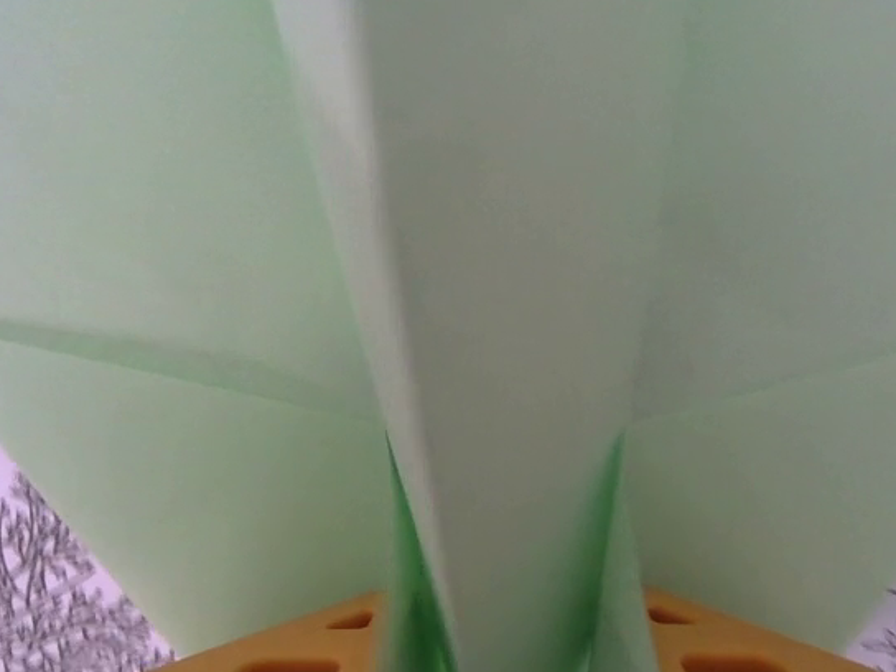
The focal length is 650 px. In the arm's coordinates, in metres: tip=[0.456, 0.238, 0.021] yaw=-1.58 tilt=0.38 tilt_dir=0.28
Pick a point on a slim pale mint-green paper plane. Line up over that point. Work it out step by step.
Slim pale mint-green paper plane: pixel (656, 267)
Spot straight below the gripper: (509, 619)
Error right in the image: about 0.021 m
Error up in the image: about 0.050 m
Image right, in the arm's axes = (cos(yaw), sin(yaw)) = (cos(-1.58), sin(-1.58)) = (-0.009, -1.000)
Image up, in the arm's axes = (-sin(yaw), cos(yaw)) = (1.000, -0.009)
Move = error right * image right + error up * image up = 0.021 * (-0.009, -1.000) + 0.050 * (1.000, -0.009) = (0.050, -0.021) m
Target = tip + move = (0.456, 0.238) + (0.050, -0.021) = (0.506, 0.217) m
Distance to move = sqrt(0.050^2 + (-0.021)^2) = 0.054 m
Lined up to begin with (within 0.02 m)? 0.054 >= 0.02, so no
